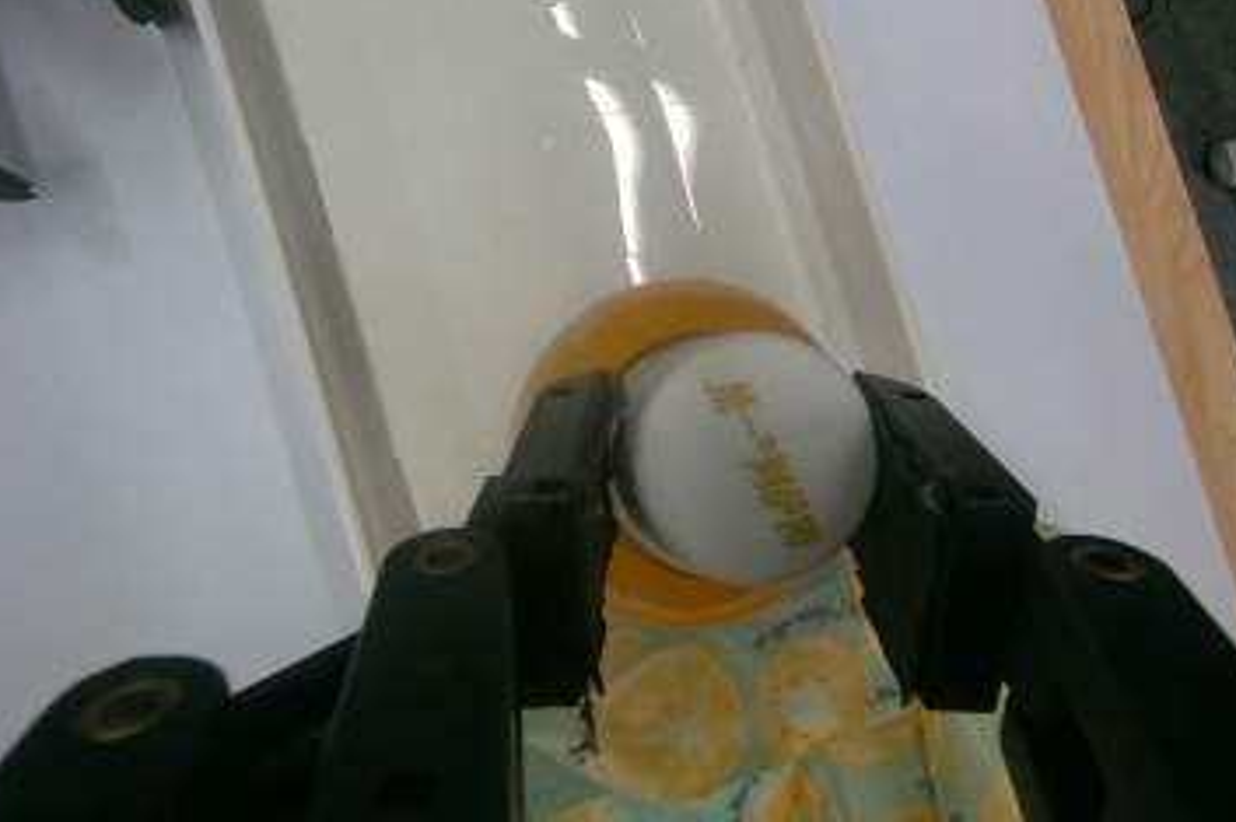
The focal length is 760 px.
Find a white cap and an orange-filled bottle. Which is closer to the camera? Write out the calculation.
White cap: pixel (744, 442), depth ~ 8.8 cm
Orange-filled bottle: pixel (646, 323), depth ~ 13.0 cm
Comparison: 8.8 < 13.0
Closer: white cap
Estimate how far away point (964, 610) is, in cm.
7.6
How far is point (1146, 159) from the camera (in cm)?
38.6
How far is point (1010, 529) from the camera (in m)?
0.073
